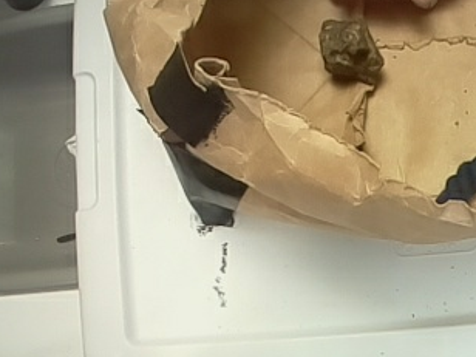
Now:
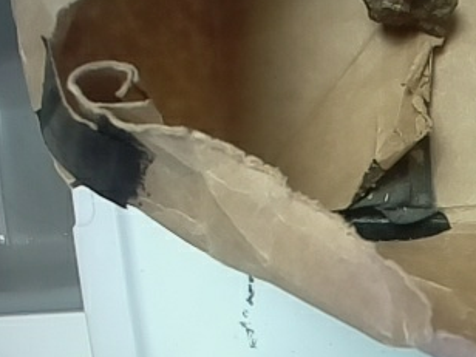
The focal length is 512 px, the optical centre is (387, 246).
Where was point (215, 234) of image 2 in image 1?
[258, 156]
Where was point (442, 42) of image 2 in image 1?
[373, 89]
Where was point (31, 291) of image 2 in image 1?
[17, 274]
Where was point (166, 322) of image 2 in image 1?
[150, 288]
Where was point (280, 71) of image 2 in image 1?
hidden
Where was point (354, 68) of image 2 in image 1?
[311, 103]
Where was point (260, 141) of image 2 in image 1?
hidden
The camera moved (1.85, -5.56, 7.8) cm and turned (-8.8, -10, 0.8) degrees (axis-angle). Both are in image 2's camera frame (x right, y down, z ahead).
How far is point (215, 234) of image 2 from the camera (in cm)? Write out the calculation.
Same point in image 1: (258, 156)
Lens distortion: small
With the camera's turn undone = (258, 156) rotated by (8.8, 10, -0.8) degrees = (345, 77)
Disparity in y = 77 - 234 = -157 px
Pixels from centre = 77 - 246 = -169 px
Depth = (focal length * move down - pixels from centre * move ahead) / disparity = (512 * (-5.56) - (-169) * 7.8) / (-157) = (-2846.72 - (-1318.2)) / (-157) = -1528.52 / (-157) = 9.7 cm
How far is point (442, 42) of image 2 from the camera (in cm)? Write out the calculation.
Same point in image 1: (373, 89)
Lens distortion: small
With the camera's turn undone = (373, 89) rotated by (8.8, 10, -0.8) degrees = (462, -5)
Disparity in y = -5 - 42 = -47 px
Pixels from centre = -5 - 246 = -251 px
Depth = (focal length * move down - pixels from centre * move ahead) / disparity = (512 * (-5.56) - (-251) * 7.8) / (-47) = (-2846.72 - (-1957.8)) / (-47) = -888.92 / (-47) = 18.9 cm
